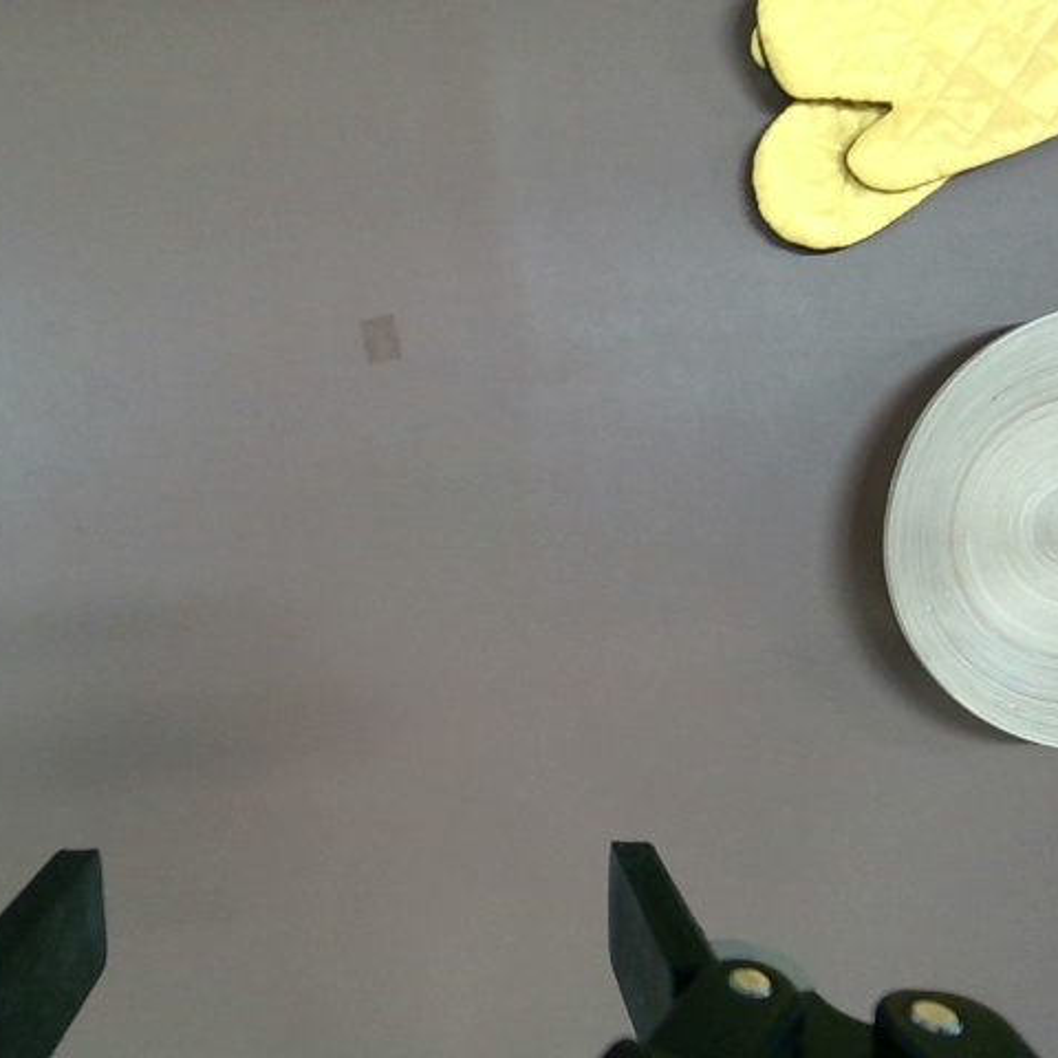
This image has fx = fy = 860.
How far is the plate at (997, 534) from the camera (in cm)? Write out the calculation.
Physical size: about 26.0 cm
Opposite edges: (998, 340), (998, 726)
Apparent size = 726 - 340 = 386 px
Distance from the camera = focal length * physical size / apparent size = 860 * 26.0 / 386 = 57.9 cm
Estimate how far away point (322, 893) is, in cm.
63.0
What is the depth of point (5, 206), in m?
0.582
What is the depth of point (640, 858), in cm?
13.9
